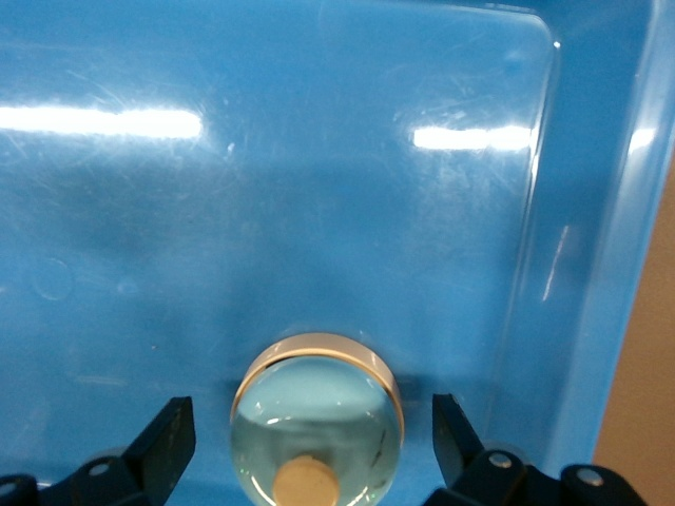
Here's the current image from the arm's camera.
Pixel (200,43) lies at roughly 0.135 m from the camera.
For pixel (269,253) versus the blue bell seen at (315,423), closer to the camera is the blue bell seen at (315,423).
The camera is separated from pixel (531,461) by 0.136 m.
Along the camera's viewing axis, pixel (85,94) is 0.140 m out.
